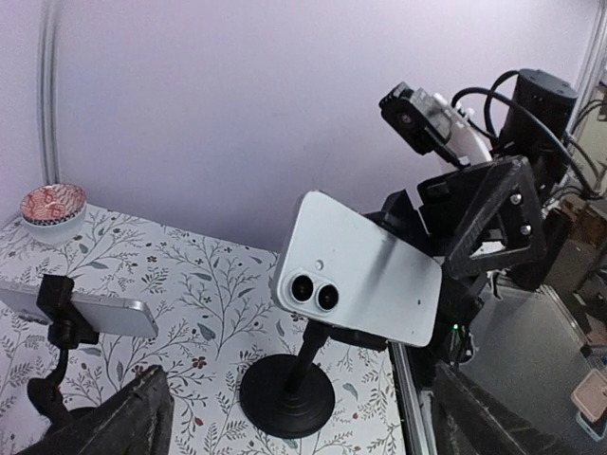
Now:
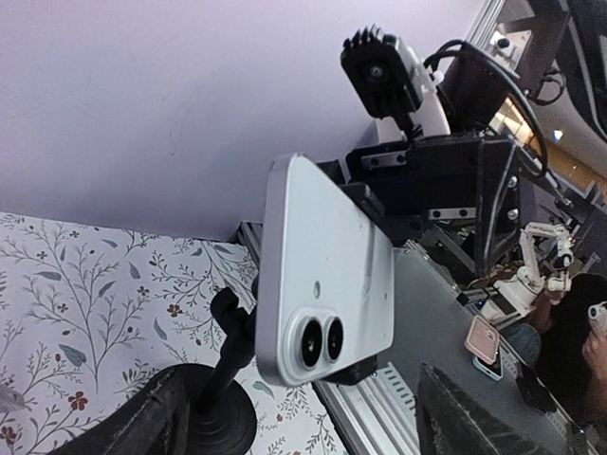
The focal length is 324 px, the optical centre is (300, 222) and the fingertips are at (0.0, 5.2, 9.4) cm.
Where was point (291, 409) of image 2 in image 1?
[368, 413]
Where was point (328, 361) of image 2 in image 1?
[318, 307]
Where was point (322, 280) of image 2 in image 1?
[326, 261]
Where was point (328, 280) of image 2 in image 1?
[332, 263]
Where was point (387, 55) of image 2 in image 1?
[405, 106]
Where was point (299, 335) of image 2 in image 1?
[291, 280]
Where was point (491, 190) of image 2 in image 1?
[479, 205]
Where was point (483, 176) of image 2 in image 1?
[478, 194]
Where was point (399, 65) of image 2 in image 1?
[416, 112]
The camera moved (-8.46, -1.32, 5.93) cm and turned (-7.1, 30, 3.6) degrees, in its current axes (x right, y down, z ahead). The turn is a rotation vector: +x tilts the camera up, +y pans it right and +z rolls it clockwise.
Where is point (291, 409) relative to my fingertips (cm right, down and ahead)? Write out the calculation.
Match in image 1: (368, 413)
Lens distortion: too large to triangulate
Estimated depth ~ 30.8 cm
Right of the camera ~ -1.0 cm
Down from the camera ~ 20.1 cm
Offset = (right, down, depth) - fingertips = (-1.0, 20.1, 30.8) - (0.0, 5.2, 9.4) = (-1.0, 14.9, 21.4) cm
Between the fingers? no
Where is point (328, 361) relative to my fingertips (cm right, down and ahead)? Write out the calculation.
Match in image 1: (318, 307)
Lens distortion: small
Corrected for the turn = (318, 307) rotated by (7.1, -30, -3.6) degrees = (143, 276)
Shift in x = 143 - 328 = -185 px
Pixels from centre = 143 - 300 = -157 px
Depth = (focal length * move right - pixels from centre * move ahead) / shift = (324 * (-8.46) - (-157) * 5.93) / (-185) = (-2741.04 - (-931.01)) / (-185) = -1810.03 / (-185) = 9.8 cm
Right of the camera ~ 0.9 cm
Down from the camera ~ 4.5 cm
Offset = (right, down, depth) - fingertips = (0.9, 4.5, 9.8) - (0.0, 5.2, 9.4) = (0.9, -0.7, 0.4) cm
Between the fingers? maybe
